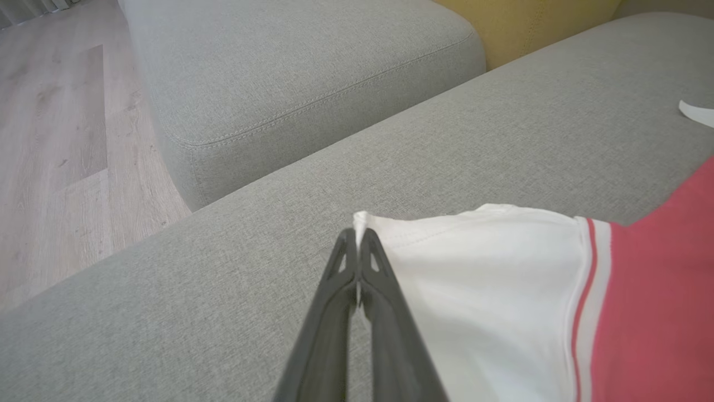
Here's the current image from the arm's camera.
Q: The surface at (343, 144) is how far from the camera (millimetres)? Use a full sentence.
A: Looking through the camera, the surface at (343, 144) is about 275 millimetres away.
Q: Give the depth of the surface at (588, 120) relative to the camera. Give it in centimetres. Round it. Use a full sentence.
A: The surface at (588, 120) has a depth from the camera of 23 centimetres.
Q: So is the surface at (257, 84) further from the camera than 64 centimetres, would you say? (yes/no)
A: No.
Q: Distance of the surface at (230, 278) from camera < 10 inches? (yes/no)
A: Yes.
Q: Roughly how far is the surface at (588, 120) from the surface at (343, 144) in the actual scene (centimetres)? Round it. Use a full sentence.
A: Measured point to point, the surface at (588, 120) and the surface at (343, 144) are 22 centimetres apart.
